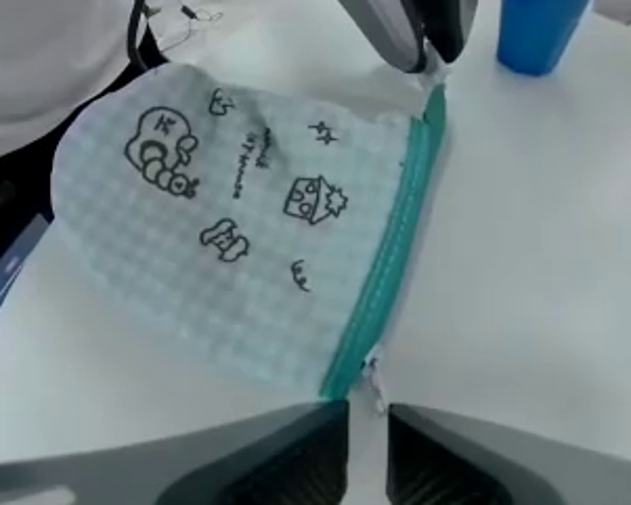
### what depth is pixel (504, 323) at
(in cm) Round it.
~11 centimeters

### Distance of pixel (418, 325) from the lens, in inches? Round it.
~5 inches

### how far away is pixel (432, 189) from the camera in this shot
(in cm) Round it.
~15 centimeters

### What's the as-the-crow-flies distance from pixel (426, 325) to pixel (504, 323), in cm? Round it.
~3 centimeters

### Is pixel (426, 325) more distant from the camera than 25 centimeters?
No

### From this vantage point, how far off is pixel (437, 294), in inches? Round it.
~5 inches

